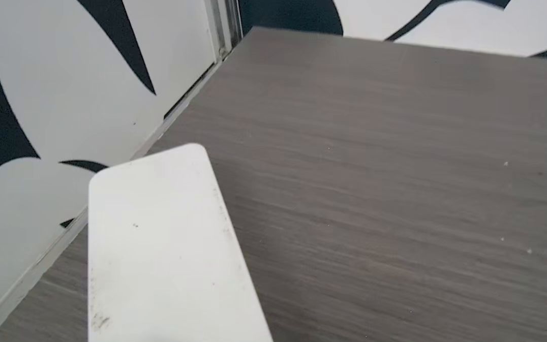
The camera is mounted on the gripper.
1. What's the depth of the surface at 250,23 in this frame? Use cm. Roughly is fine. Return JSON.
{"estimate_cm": 48}
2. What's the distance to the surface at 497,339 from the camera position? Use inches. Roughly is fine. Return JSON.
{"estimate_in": 6}
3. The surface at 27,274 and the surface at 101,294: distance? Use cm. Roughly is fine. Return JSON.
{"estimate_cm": 19}
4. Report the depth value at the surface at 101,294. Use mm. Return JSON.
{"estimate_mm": 141}
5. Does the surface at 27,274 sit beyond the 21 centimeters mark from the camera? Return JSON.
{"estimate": true}
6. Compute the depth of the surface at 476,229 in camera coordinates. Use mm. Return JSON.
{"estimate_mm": 212}
